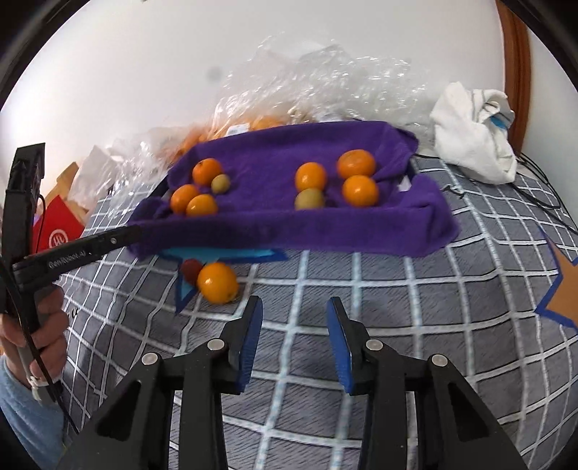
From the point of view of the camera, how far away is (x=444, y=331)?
0.12m

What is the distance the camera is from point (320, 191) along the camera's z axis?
0.20 m

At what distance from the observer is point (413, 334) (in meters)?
0.12

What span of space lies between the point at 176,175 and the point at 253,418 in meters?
0.33

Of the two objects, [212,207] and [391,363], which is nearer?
[391,363]

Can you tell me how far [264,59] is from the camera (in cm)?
33.0

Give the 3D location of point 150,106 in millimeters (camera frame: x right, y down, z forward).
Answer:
(-386, -378, 421)

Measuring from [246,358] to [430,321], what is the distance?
0.400 feet

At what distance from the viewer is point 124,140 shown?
49.8 centimetres

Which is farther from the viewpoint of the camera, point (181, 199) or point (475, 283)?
point (181, 199)

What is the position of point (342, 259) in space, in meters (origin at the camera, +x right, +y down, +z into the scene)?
(0.040, 0.011, 0.176)

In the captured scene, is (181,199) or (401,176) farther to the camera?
(181,199)

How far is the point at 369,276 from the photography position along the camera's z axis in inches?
6.35

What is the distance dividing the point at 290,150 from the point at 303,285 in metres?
0.22

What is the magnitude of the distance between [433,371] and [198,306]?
6.79 inches

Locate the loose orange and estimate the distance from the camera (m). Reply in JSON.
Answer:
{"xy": [217, 283], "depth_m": 0.158}

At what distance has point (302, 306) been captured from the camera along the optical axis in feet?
0.51

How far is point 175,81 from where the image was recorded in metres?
0.37
